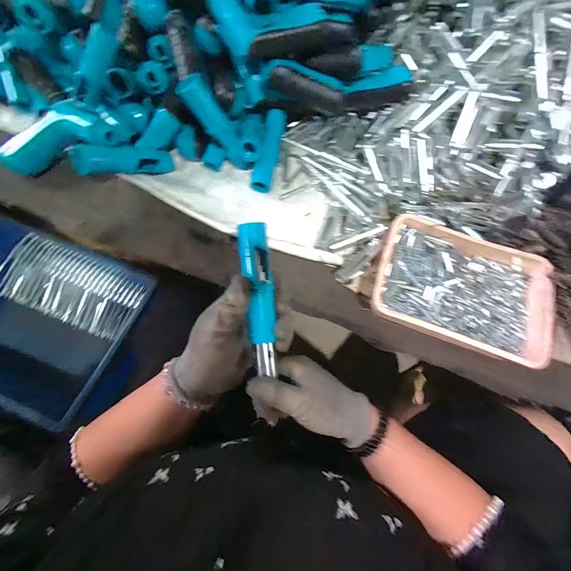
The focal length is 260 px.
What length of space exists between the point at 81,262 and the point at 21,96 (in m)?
0.32

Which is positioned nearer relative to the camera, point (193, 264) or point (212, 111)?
point (212, 111)

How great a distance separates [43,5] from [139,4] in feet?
0.37

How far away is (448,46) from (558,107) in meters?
0.18

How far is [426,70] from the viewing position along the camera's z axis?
14.53 inches

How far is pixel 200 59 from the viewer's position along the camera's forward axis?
34.1 centimetres

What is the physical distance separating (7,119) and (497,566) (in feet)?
2.70

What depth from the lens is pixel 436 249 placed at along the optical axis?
1.123 feet

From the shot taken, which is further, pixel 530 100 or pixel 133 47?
pixel 530 100

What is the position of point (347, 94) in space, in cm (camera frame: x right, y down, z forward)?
(8.4, -25.9, 35.7)

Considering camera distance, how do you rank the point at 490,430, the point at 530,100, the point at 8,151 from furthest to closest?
the point at 490,430 > the point at 530,100 > the point at 8,151

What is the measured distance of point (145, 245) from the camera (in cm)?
33.4

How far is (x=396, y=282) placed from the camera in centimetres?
32.4

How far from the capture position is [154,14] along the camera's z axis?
1.051ft

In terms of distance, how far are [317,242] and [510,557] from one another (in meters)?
0.36

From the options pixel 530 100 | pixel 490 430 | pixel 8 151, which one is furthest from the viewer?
pixel 490 430

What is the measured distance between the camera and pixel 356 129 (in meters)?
0.40

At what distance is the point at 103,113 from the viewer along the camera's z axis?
375mm

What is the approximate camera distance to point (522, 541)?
248 mm

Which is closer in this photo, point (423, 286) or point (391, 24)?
point (423, 286)

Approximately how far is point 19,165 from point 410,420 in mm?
742

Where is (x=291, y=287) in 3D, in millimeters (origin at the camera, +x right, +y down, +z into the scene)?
(8, 3, 337)

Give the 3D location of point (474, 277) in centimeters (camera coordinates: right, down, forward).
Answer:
(24.8, -1.1, 34.5)
